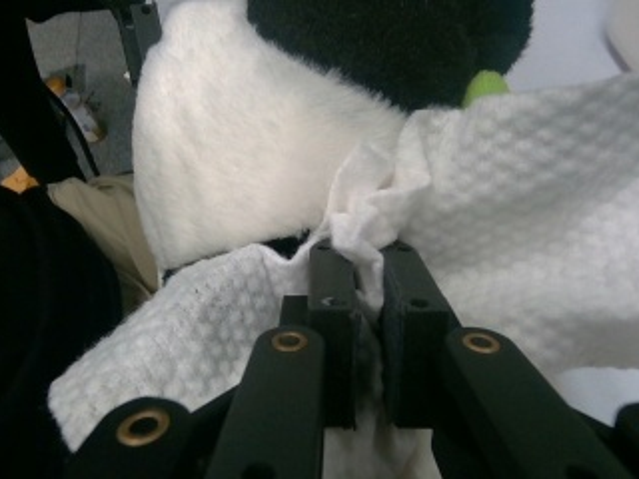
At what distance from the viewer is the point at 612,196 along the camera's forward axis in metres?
0.10

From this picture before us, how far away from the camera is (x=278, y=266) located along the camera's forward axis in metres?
0.12

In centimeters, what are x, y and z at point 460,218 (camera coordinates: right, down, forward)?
(3.6, -0.5, 11.2)

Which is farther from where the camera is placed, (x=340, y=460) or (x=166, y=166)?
(x=166, y=166)

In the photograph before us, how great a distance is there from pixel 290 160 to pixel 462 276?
2.54 inches

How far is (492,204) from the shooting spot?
0.354ft

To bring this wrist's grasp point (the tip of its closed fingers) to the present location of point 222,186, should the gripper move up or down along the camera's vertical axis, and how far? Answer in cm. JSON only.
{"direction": "up", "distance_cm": 2.5}

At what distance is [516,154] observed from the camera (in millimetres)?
100

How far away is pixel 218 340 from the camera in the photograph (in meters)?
0.10

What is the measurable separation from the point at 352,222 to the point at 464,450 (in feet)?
0.19

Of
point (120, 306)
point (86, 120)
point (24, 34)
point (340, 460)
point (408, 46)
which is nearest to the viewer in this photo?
point (340, 460)

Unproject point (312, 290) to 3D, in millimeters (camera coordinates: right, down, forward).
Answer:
(-1, 10, 84)

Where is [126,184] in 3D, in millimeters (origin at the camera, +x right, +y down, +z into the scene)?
(-192, -55, 429)

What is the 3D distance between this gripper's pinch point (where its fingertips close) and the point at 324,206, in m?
0.03

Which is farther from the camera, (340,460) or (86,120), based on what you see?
(86,120)

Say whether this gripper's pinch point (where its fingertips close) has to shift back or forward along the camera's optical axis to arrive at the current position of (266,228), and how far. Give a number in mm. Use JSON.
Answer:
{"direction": "forward", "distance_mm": 30}

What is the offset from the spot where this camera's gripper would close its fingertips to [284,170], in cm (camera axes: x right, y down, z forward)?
(-1.9, -2.9, 3.1)

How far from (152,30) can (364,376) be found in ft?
0.45

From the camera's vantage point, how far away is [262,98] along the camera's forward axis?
145 millimetres

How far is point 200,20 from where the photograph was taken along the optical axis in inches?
5.88

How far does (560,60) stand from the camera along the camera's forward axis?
1.000 ft

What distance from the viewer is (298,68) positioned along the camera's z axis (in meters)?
0.14

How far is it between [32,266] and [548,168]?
0.35 m

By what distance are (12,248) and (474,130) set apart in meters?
0.34

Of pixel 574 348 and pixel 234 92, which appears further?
pixel 234 92

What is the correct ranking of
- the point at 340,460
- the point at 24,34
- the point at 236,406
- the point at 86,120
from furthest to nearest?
the point at 86,120 → the point at 24,34 → the point at 340,460 → the point at 236,406

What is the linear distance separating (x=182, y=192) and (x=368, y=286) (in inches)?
3.24
